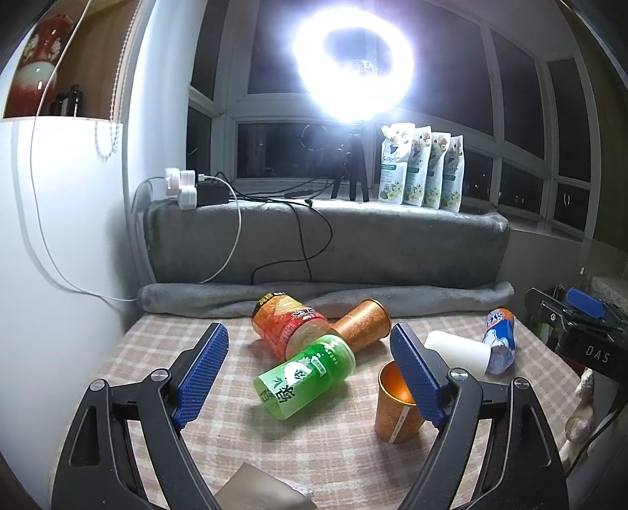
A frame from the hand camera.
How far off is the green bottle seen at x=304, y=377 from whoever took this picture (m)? Close to 0.242 m.
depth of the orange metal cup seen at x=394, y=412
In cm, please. Approximately 18.2 cm.
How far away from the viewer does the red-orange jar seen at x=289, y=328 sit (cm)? About 29.4 cm from the camera.
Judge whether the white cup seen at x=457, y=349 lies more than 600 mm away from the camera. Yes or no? no
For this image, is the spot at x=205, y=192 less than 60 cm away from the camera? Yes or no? yes
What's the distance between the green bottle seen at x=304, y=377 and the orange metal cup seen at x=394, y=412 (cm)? Looks like 10.4 cm.
